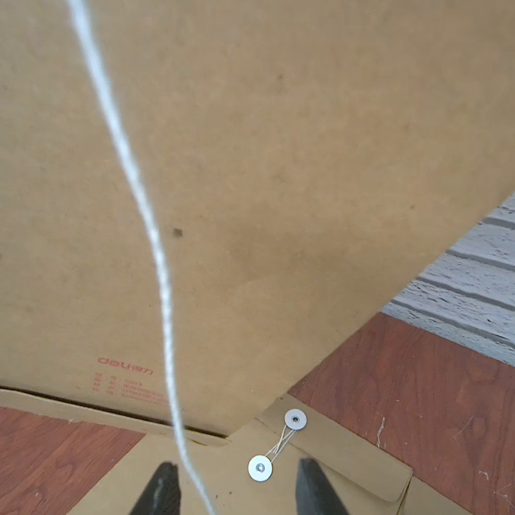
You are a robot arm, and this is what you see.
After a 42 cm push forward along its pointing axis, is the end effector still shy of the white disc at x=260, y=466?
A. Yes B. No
B. No
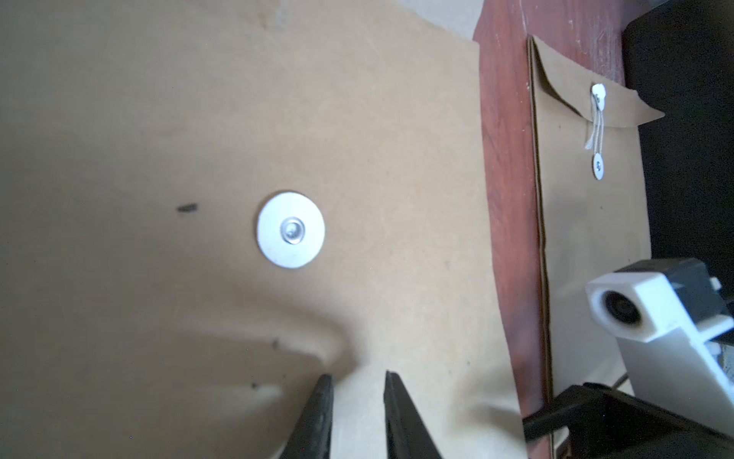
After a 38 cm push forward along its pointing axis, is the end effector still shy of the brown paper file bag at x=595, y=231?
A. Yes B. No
B. No
